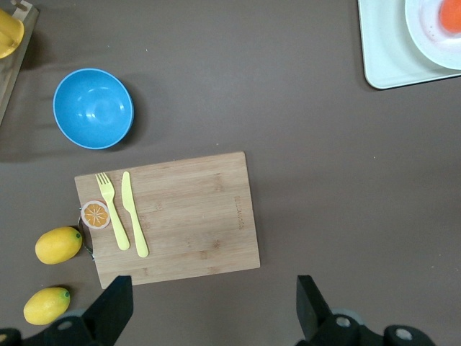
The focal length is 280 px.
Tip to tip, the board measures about 34 centimeters.
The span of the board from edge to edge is 24 centimeters.
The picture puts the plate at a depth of 51 centimeters.
